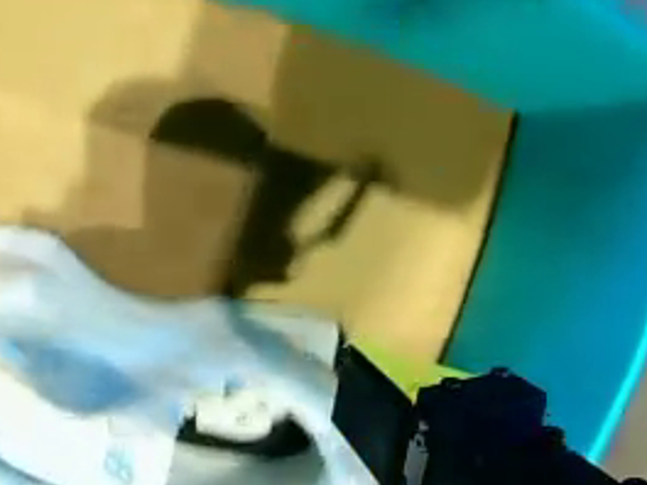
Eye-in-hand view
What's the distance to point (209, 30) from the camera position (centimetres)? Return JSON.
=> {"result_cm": 24.1}
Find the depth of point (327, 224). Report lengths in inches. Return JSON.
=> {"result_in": 10.8}
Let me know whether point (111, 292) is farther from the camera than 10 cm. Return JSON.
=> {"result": true}
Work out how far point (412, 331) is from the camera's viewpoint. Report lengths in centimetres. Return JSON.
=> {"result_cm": 30.0}
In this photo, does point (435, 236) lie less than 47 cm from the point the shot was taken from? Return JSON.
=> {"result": true}
